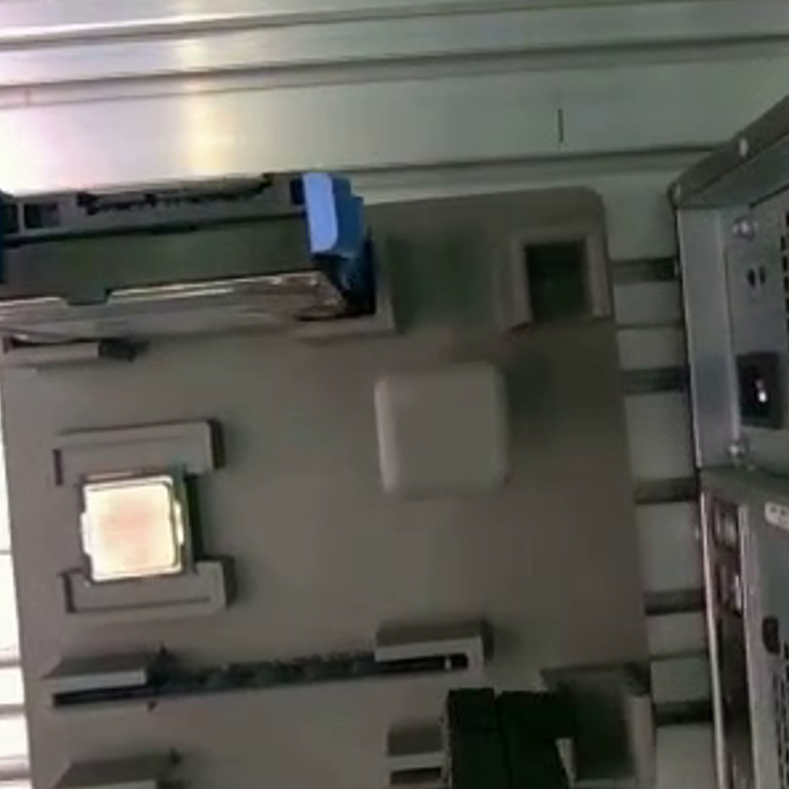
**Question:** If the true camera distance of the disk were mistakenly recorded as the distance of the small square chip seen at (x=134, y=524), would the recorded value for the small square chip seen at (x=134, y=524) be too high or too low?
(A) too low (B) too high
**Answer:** (A)

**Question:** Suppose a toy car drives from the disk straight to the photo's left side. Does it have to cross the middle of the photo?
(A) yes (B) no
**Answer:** (B)

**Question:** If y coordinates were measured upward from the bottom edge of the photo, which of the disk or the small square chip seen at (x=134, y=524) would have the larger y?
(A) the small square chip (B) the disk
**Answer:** (B)

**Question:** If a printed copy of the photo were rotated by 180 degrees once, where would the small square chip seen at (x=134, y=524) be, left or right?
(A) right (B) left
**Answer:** (A)

